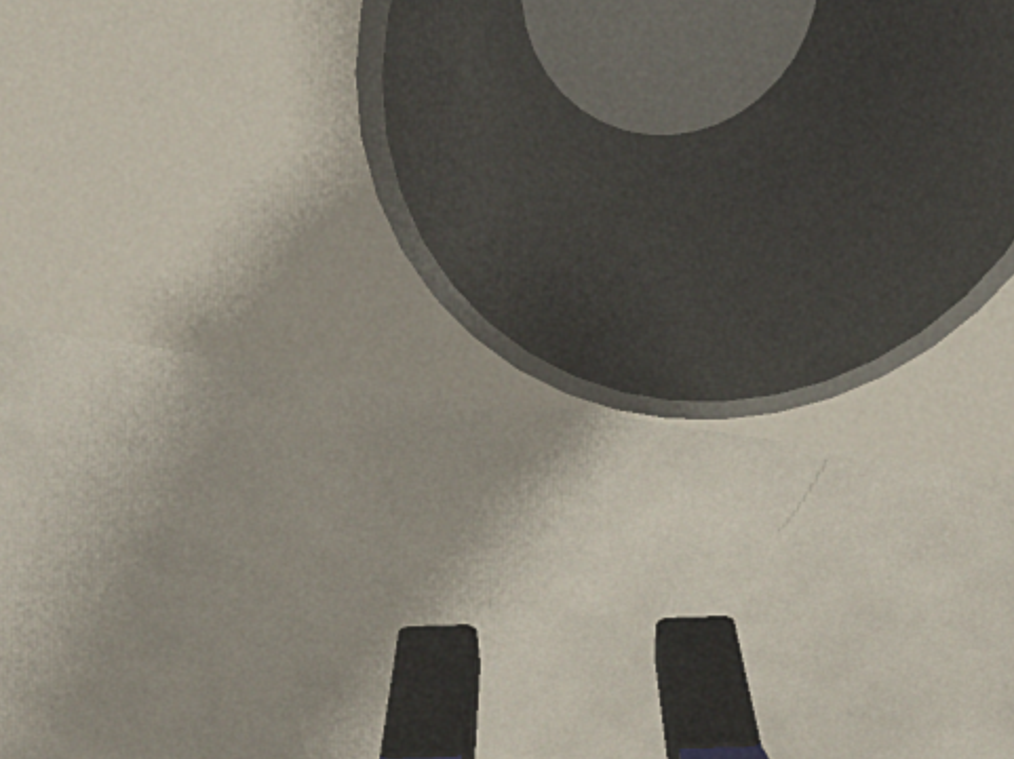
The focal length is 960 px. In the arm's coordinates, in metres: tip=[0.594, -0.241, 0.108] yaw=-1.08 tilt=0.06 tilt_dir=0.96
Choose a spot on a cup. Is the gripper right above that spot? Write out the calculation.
Cup: at (730, 102)
Where the gripper would land: (566, 207)
Error right in the picture ~ 0.032 m
Error up in the picture ~ 0.022 m
Picture right, in the arm's axes = (cos(yaw), sin(yaw)) = (cos(-1.08), sin(-1.08)) = (0.471, -0.882)
Picture up, in the arm's axes = (-sin(yaw), cos(yaw)) = (0.882, 0.471)
Move = error right * picture right + error up * picture up = 0.032 * (0.471, -0.882) + 0.022 * (0.882, 0.471) = (0.034, -0.018) m
Goal = tip + move = (0.594, -0.241) + (0.034, -0.018) = (0.628, -0.259) m
Length of the move = sqrt(0.034**2 + (-0.018)**2) = 0.038 m
Lined up (within 0.02 m)? 0.038 >= 0.02, so no
